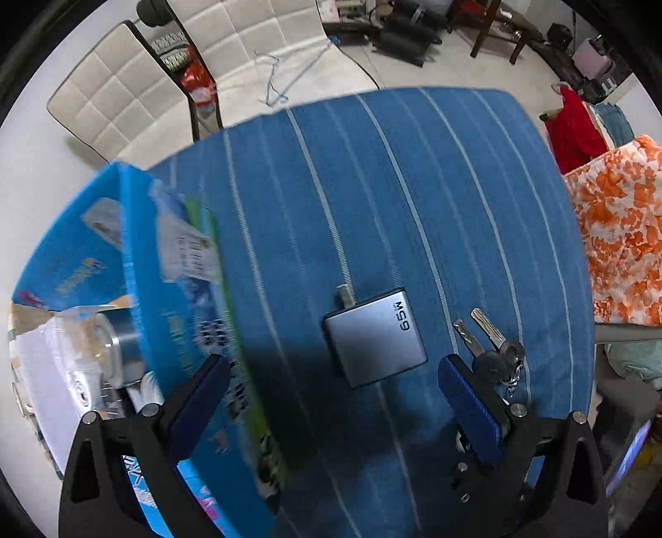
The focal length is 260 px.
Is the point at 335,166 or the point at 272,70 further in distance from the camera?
the point at 272,70

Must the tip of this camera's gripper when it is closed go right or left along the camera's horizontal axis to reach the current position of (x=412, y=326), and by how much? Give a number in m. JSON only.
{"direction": "right", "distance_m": 0.053}

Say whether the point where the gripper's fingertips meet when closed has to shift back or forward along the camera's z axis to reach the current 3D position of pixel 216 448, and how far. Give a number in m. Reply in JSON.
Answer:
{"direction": "back", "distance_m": 0.029}

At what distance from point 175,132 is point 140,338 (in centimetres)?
80.3

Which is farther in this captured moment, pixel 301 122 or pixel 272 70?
pixel 272 70

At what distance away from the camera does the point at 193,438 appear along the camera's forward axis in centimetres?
7.1

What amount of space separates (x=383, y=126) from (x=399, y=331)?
0.586ft

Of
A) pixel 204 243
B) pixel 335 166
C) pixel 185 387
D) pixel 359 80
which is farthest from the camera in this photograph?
pixel 359 80

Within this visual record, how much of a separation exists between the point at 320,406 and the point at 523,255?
22.2cm

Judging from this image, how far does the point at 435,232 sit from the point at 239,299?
16.8 cm

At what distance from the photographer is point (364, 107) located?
0.199 metres

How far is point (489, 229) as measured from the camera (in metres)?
0.187

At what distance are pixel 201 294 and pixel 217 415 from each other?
7.6cm

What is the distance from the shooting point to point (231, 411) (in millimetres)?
136

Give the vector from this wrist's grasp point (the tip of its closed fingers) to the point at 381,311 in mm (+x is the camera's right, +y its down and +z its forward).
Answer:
(32, -15, 33)

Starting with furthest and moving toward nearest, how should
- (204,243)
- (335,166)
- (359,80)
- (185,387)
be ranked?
(359,80), (335,166), (204,243), (185,387)

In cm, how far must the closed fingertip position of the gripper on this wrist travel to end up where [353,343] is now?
3.7

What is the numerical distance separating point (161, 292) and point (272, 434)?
0.505 ft

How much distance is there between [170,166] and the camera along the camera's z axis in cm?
21.2

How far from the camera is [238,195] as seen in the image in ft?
0.669

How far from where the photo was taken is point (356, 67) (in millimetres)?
532

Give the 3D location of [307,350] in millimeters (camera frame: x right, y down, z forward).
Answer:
(-20, 54, 193)

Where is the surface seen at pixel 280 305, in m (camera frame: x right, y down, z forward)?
(-0.041, 0.019, 0.197)

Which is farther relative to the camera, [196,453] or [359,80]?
[359,80]

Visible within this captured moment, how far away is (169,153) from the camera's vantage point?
0.571 m

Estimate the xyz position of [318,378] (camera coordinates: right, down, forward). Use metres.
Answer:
(-0.012, 0.077, 0.191)

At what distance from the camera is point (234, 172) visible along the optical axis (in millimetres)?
205
